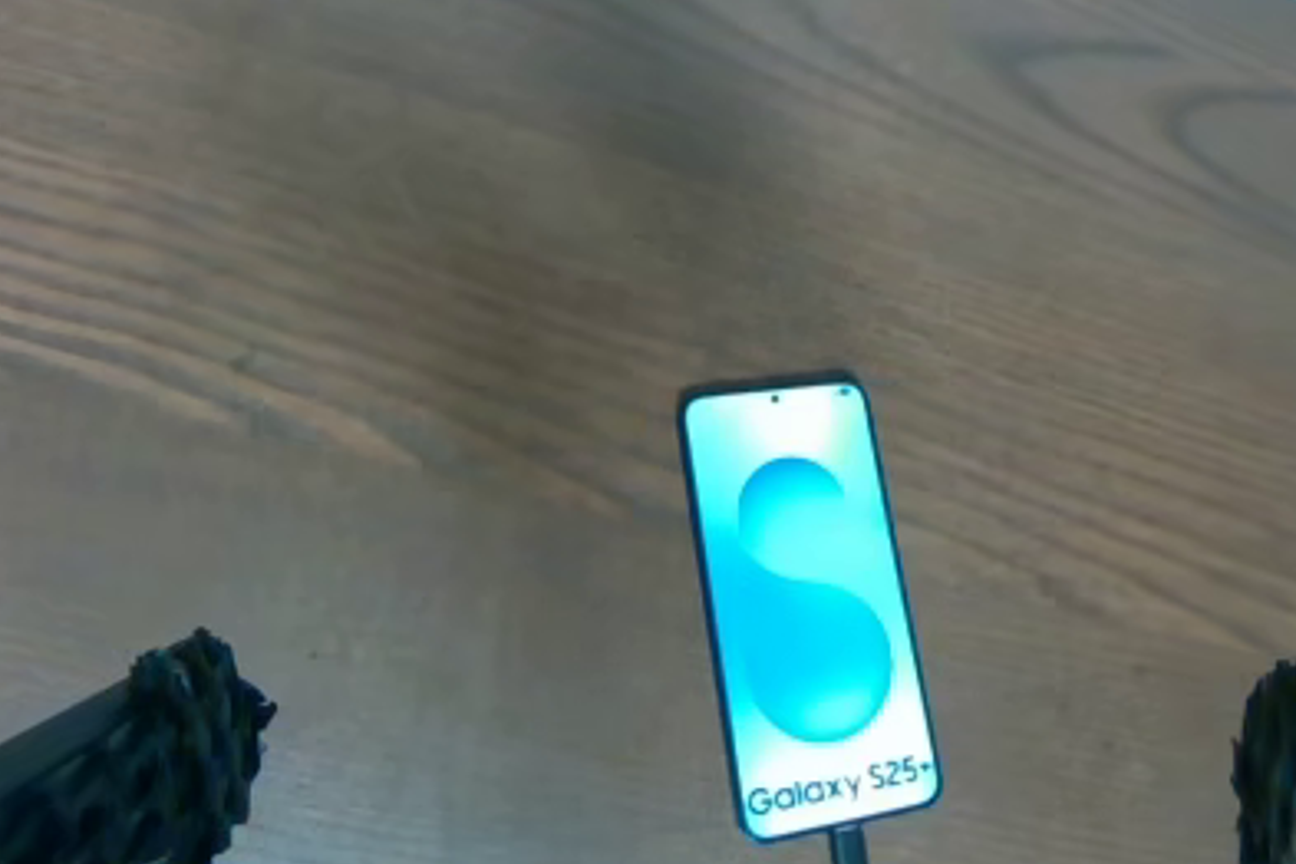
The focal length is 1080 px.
<question>Give the true size of the phone at pixel (822, 697) along its longest axis.
A. 107 mm
B. 159 mm</question>
<answer>B.</answer>
<question>Any idea how wide the phone at pixel (822, 697) is?
A. 41 mm
B. 75 mm</question>
<answer>B.</answer>
